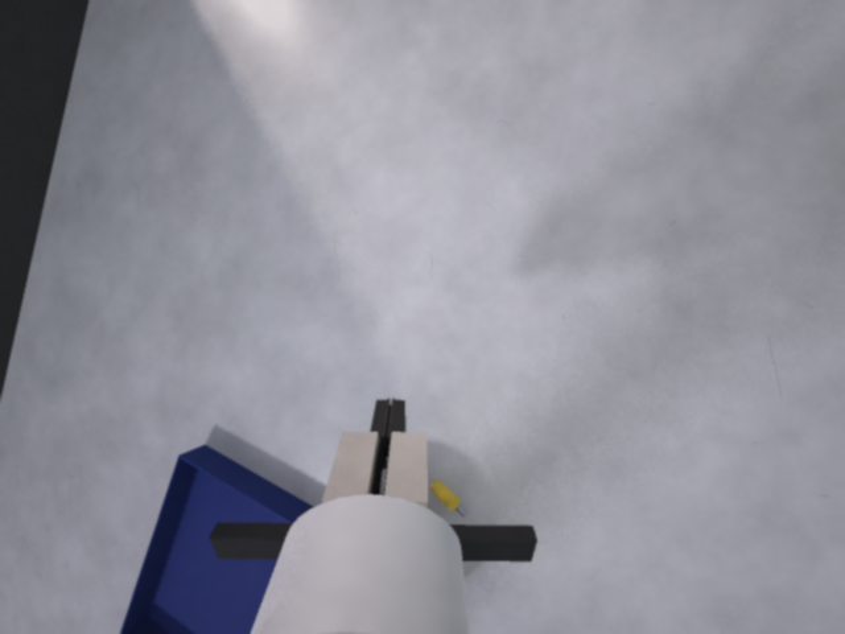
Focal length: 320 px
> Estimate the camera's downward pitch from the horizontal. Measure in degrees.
Roughly 77°
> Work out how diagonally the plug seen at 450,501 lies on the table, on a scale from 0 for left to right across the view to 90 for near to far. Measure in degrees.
Roughly 39°
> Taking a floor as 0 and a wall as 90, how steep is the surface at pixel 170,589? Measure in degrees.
Roughly 0°
